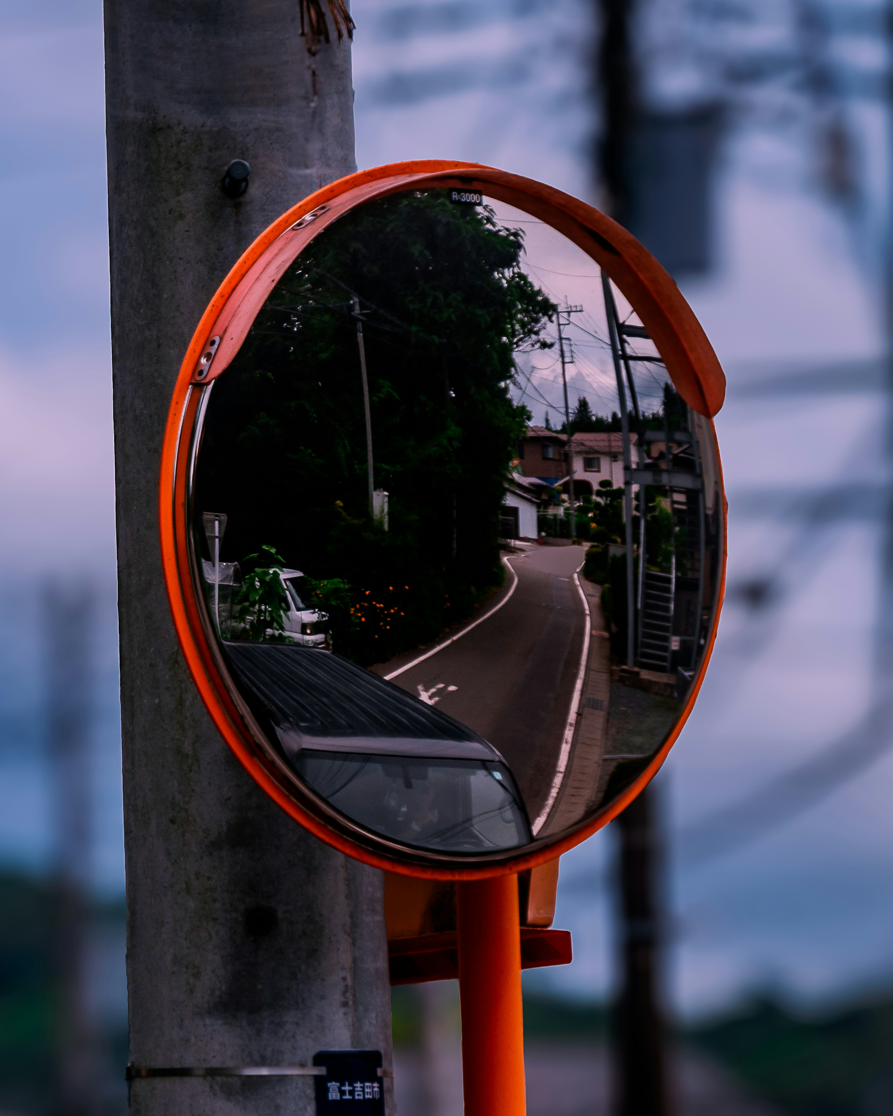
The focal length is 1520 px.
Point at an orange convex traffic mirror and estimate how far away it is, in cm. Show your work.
Position in the image: (447, 516)
Opposite edges: (435, 164), (458, 873)
Apparent size = √((458 - 435)² + (873 - 164)²) = 709 px
Actual size ≈ 84.0 cm
Distance from the camera = focal length · actual size / apparent size = 1520 · 84.0 / 709 = 180.1 cm
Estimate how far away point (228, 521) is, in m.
1.748
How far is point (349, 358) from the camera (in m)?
1.795
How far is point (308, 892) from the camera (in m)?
1.869
